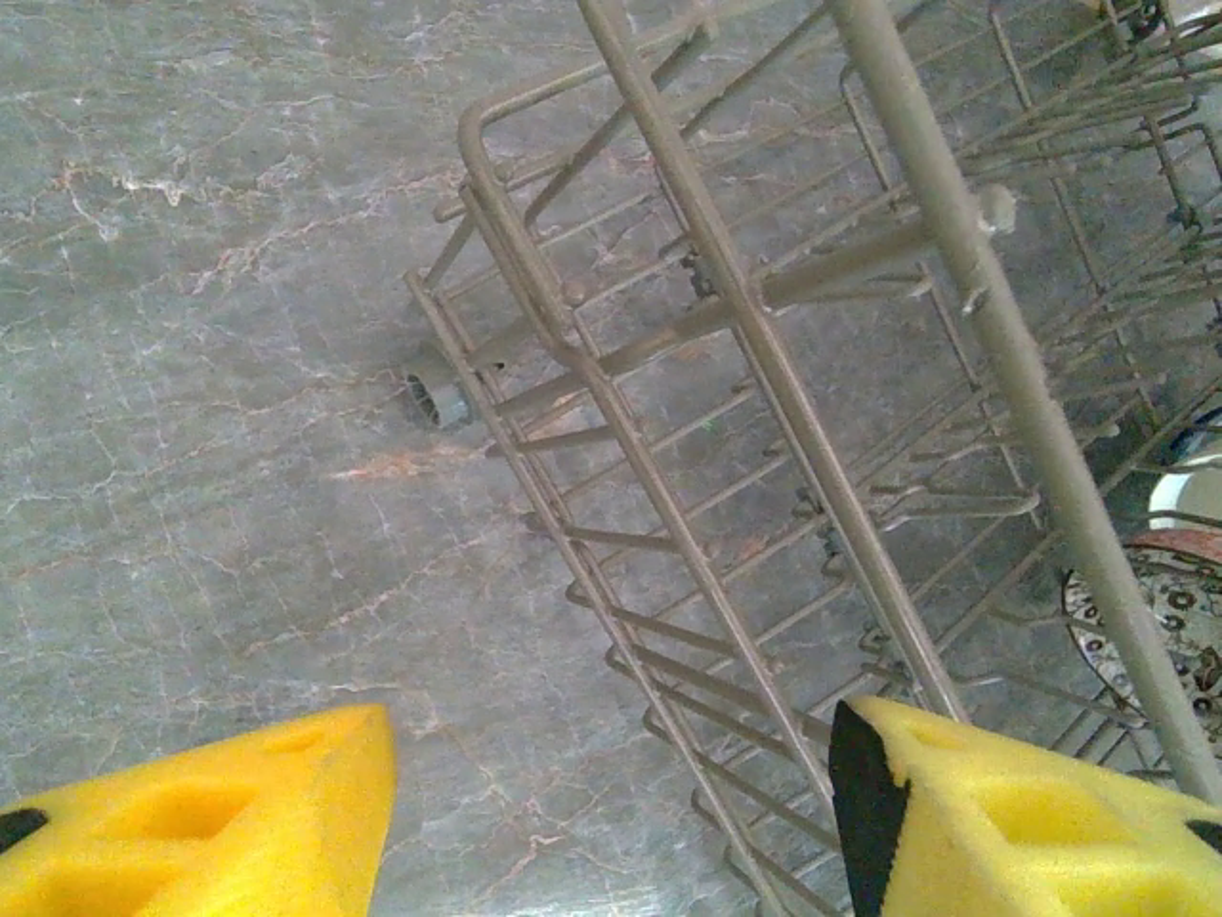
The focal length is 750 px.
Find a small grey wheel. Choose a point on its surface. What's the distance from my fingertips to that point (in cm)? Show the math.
Where the fingertips would meet: pixel (611, 738), depth ≈ 9.4 cm
Small grey wheel: pixel (434, 390), depth ≈ 26.1 cm
Forward = object depth - fingertip depth = 26.1 - 9.4 = 16.7 cm
Right of the fingertips ≈ -5.9 cm
Down from the fingertips ≈ -5.9 cm
Distance = sqrt(forward^2 + right^2 + down^2) = sqrt(16.7^2 + (-5.9)^2 + (-5.9)^2) = 18.7 cm
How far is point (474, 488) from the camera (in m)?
0.301
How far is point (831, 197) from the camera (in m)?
0.376
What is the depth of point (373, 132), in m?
0.293
